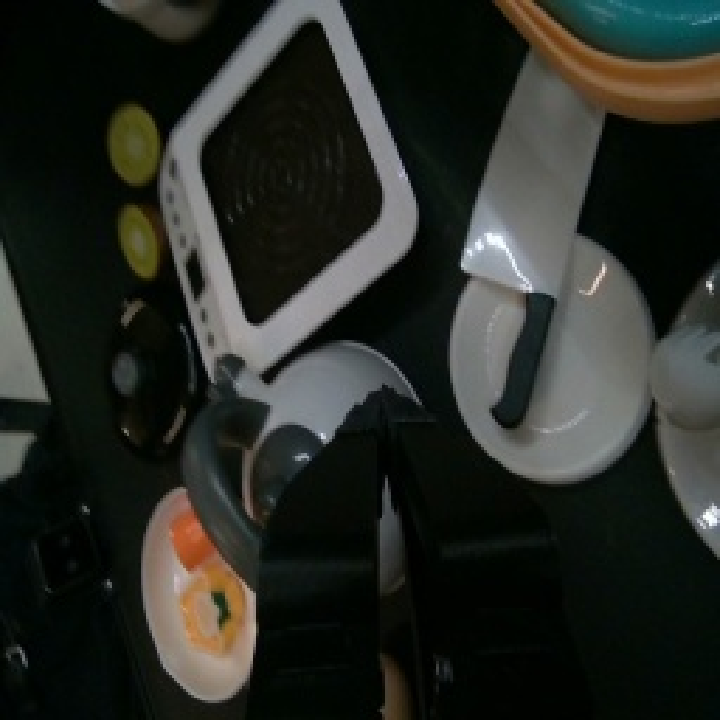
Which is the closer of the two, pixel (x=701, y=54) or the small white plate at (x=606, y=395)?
pixel (x=701, y=54)
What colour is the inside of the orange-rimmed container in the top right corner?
Teal
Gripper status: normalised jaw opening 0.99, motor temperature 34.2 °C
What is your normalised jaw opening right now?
0.99
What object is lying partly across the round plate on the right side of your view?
A knife
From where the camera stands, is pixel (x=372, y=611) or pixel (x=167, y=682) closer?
pixel (x=372, y=611)
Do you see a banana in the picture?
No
